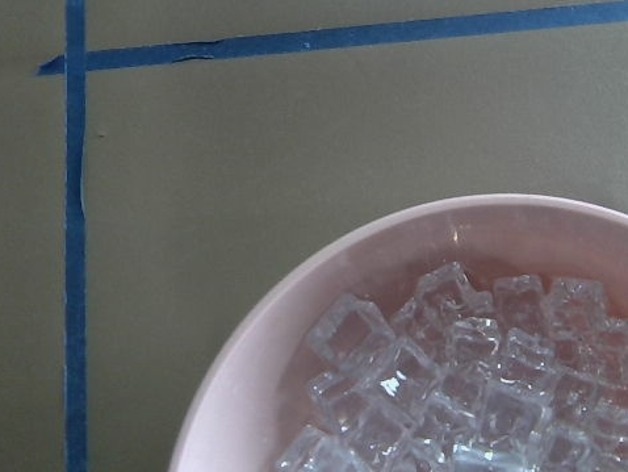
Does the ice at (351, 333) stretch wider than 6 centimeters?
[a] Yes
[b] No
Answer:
b
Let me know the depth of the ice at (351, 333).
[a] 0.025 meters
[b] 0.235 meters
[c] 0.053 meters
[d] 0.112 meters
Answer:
b
